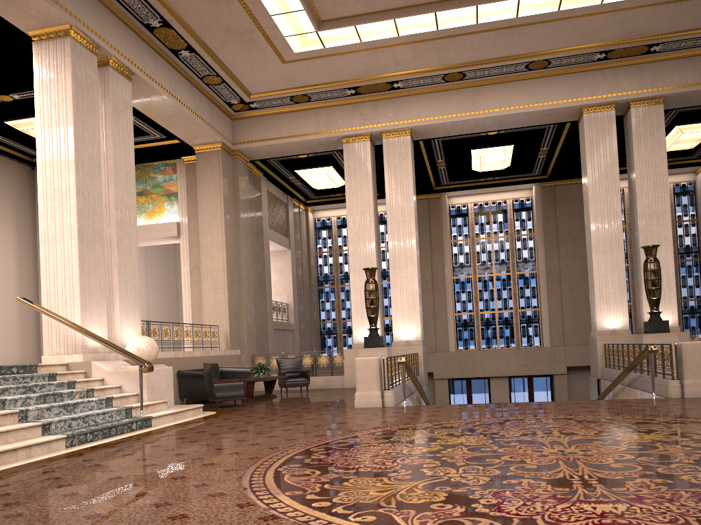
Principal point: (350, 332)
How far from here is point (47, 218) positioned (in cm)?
969

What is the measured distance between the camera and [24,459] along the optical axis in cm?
610

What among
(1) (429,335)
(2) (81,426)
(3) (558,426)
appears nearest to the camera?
(3) (558,426)

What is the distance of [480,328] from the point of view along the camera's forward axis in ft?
71.2

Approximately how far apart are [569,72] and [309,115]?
6303 mm

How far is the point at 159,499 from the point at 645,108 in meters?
14.1

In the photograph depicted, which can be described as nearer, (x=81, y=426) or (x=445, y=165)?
(x=81, y=426)

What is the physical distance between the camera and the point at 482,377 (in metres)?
20.7

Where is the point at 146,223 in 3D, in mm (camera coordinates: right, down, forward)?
(-5574, -2954, 16508)

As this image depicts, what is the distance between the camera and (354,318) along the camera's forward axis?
15176 mm

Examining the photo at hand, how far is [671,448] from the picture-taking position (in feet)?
16.4

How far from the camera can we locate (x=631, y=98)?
13.8m

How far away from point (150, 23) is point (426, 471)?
413 inches

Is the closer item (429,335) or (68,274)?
(68,274)

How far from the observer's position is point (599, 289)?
1397cm

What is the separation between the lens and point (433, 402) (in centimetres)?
2168

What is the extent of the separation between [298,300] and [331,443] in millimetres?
15229

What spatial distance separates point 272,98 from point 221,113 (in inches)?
55.0

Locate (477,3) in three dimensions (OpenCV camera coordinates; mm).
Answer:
(2384, -6164, 11321)

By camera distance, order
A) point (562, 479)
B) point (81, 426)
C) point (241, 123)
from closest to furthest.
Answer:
point (562, 479), point (81, 426), point (241, 123)

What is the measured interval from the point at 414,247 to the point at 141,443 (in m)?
9.57

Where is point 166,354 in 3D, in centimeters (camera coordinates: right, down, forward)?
(-367, 45, 1198)

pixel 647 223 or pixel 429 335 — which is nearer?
pixel 647 223
